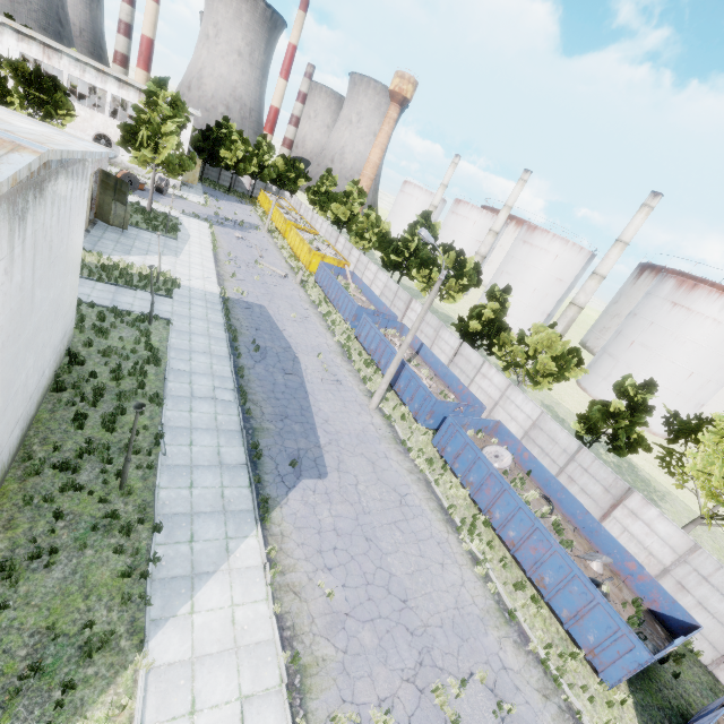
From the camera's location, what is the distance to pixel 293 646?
9578 millimetres

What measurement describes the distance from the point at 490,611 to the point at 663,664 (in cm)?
770

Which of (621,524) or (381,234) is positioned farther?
(381,234)

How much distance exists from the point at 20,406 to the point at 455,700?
1473 cm

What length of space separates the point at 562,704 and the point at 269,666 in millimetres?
9373

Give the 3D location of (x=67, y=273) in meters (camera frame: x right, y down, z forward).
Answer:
(-10.31, -3.11, 12.66)

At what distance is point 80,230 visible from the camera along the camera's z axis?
1346cm

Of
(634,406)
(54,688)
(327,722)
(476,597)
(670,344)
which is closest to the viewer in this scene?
(54,688)

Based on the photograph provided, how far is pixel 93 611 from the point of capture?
8.49 metres

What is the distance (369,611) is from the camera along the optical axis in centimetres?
1123

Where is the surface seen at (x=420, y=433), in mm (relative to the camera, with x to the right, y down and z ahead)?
(3493, 4307, 21703)

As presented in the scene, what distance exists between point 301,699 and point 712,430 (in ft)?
71.3

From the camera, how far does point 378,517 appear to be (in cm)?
1466

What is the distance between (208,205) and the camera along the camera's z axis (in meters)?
51.1

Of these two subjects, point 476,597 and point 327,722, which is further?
point 476,597

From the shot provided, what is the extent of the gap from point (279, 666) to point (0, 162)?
11.7m

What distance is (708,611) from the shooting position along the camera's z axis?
50.5 ft

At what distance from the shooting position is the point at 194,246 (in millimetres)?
33594

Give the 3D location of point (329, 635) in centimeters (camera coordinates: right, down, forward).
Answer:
(-90, 762, 1010)

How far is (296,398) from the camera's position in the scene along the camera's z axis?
63.8 feet

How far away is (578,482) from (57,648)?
22669mm

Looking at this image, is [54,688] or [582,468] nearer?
[54,688]

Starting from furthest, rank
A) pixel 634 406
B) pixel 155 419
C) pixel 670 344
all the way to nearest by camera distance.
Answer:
pixel 670 344
pixel 634 406
pixel 155 419
